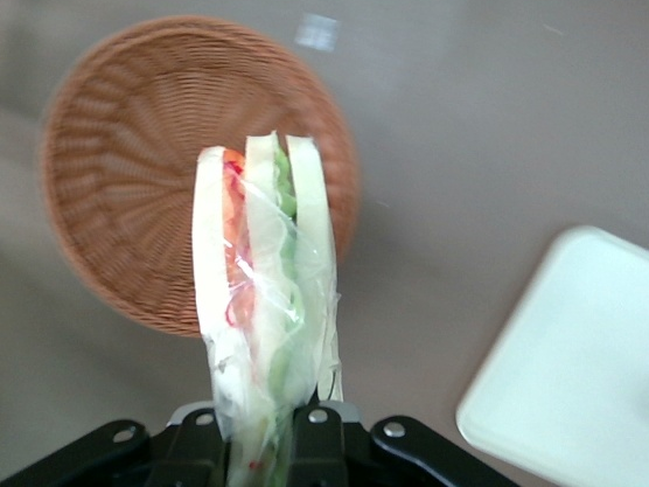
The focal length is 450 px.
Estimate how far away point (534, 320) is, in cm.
46.7
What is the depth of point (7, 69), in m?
0.45
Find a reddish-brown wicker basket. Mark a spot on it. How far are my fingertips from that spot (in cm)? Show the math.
Where the fingertips would meet: pixel (268, 358), depth ~ 16.3 cm
Reddish-brown wicker basket: pixel (175, 87), depth ~ 42.9 cm
Forward = object depth - fingertip depth = 42.9 - 16.3 = 26.6 cm
Right of the fingertips ~ -10.8 cm
Down from the fingertips ~ -17.2 cm
Straight-line distance = sqrt(forward**2 + right**2 + down**2) = sqrt(26.6**2 + (-10.8)**2 + (-17.2)**2) = 33.5 cm
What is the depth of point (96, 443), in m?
0.10
